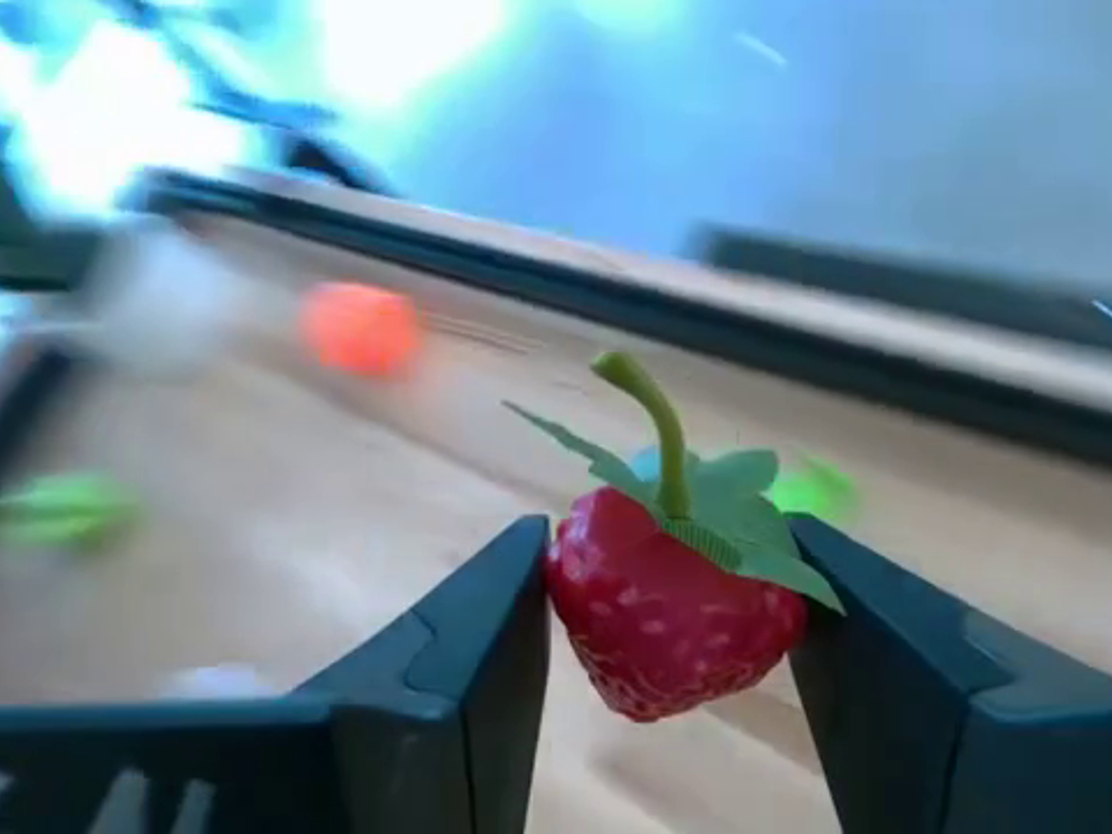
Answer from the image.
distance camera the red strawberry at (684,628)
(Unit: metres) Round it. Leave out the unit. 0.08
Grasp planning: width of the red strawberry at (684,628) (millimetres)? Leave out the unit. 29
